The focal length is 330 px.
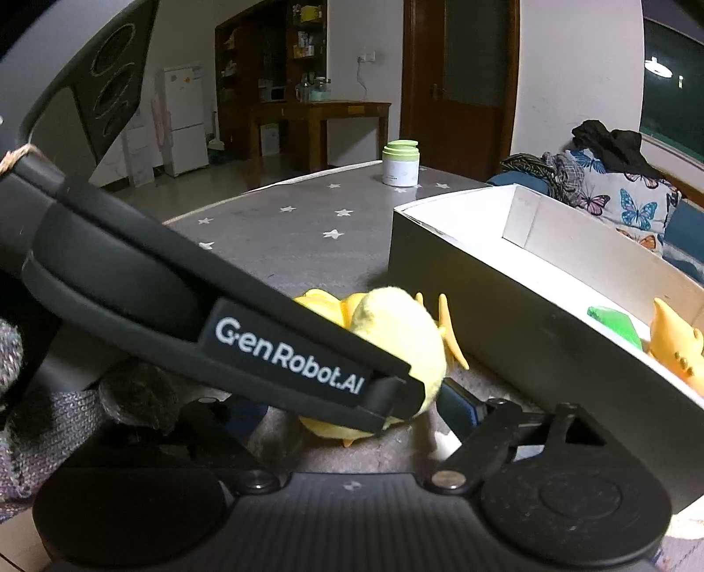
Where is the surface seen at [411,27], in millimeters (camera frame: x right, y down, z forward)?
(408, -1896, 1610)

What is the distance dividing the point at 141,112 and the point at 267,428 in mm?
4381

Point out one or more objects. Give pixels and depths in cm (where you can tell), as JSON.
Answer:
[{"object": "white refrigerator", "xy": [185, 119], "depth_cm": 309.9}, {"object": "wooden side table", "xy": [326, 121]}]

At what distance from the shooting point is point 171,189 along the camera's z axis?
2.985 m

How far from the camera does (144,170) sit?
3256mm

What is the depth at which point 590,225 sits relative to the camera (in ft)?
0.806

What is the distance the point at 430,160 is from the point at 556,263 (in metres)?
2.272

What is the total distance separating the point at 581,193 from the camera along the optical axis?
3.774 ft

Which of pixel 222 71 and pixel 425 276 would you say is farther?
pixel 222 71

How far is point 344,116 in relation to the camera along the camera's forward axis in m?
1.873

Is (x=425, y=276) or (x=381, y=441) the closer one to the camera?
(x=381, y=441)

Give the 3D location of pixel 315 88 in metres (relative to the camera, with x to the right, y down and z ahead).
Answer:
(-0.290, -1.739, 2.205)

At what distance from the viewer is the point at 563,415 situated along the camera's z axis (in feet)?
0.258

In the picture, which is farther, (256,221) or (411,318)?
(256,221)

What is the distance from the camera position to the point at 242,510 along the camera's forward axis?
4.7 cm

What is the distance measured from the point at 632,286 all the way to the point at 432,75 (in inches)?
92.63

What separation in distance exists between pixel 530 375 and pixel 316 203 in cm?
35.7

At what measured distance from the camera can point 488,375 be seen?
0.188 m
